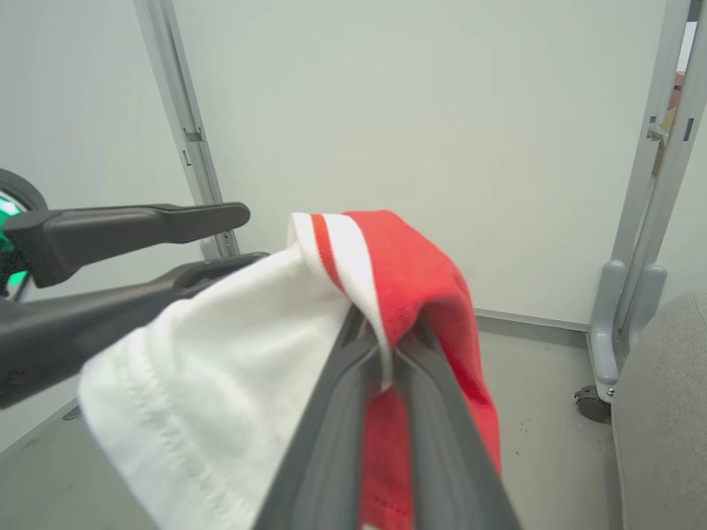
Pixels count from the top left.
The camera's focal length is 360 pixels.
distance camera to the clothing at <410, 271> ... 93 mm.
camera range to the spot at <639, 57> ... 521 mm.
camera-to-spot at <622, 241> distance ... 644 mm.
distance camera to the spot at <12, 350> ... 97 mm.
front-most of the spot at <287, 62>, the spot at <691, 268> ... The spot at <691, 268>.
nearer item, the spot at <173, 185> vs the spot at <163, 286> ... The spot at <163, 286>.
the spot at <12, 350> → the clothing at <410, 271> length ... 108 mm.
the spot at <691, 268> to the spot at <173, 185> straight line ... 1071 mm.
